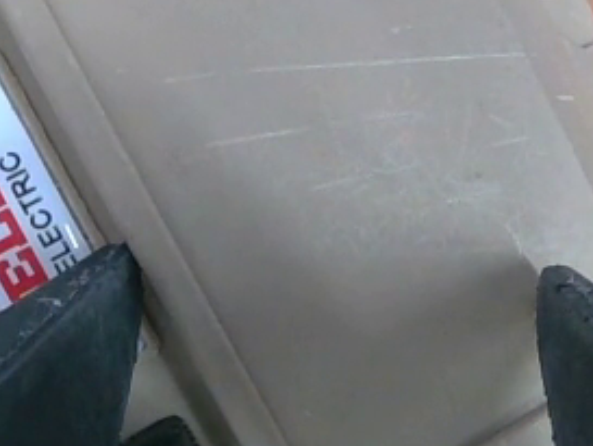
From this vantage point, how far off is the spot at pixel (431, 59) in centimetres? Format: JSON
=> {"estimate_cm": 15.4}
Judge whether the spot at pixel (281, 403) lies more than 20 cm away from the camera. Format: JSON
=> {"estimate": false}
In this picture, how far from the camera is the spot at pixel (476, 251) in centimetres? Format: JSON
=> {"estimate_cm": 15.1}
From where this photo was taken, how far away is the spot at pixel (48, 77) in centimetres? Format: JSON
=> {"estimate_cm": 14.1}
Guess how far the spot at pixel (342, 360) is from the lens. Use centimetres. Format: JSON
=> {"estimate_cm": 14.6}
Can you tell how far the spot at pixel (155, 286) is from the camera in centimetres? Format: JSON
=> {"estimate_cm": 14.3}
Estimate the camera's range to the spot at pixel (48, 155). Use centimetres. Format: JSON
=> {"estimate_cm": 15.0}
